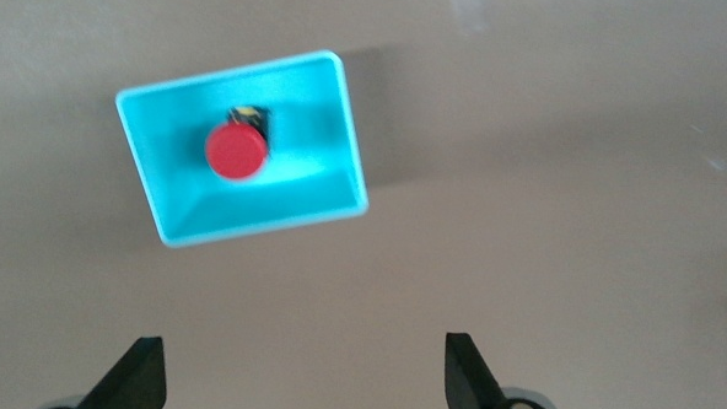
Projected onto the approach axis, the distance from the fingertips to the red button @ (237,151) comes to 13.9 cm.
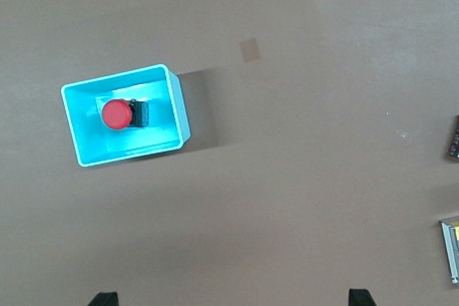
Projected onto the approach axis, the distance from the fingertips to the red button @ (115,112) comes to 33.3 cm.
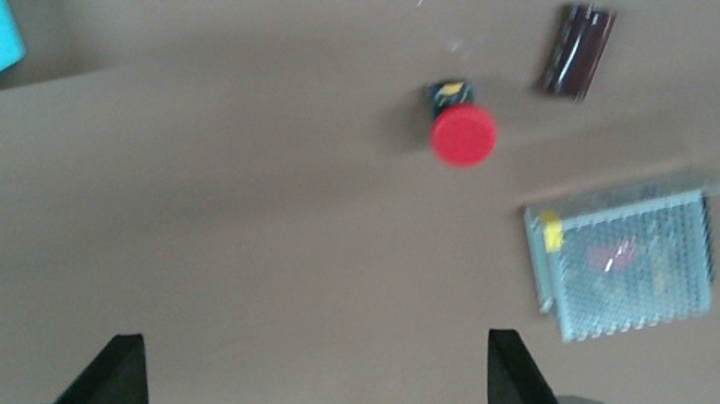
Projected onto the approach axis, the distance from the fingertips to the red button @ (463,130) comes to 18.3 cm.
